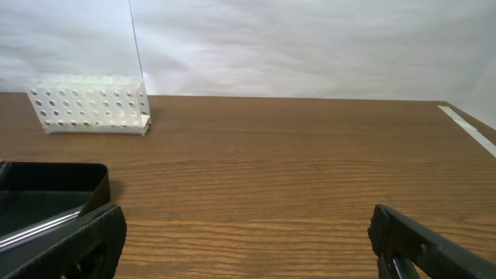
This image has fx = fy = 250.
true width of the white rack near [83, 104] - 0.101 m.
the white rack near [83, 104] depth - 0.434 m.
